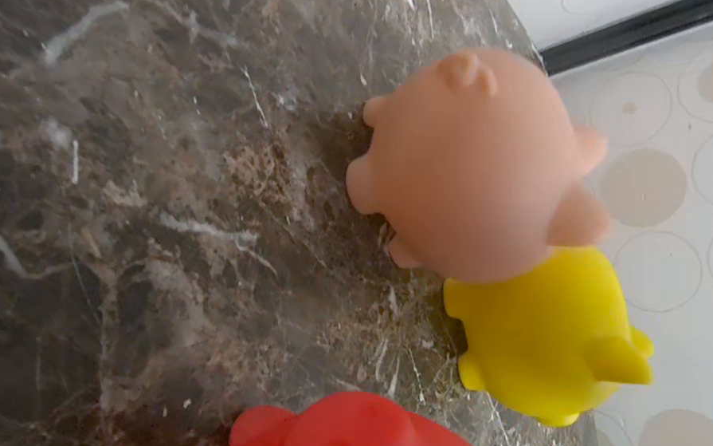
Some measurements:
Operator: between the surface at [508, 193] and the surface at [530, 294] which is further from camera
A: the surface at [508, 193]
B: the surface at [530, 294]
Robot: B
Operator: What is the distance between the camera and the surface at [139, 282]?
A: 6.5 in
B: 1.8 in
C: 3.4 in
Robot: A
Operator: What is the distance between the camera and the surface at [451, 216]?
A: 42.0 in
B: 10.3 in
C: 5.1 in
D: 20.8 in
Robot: B
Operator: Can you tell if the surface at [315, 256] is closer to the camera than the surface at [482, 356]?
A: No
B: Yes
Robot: B
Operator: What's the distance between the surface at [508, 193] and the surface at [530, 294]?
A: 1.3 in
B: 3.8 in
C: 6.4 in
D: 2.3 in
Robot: B
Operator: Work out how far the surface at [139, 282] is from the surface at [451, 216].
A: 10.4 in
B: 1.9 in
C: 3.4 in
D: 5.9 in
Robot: D
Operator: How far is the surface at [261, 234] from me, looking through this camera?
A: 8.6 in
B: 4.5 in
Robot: A
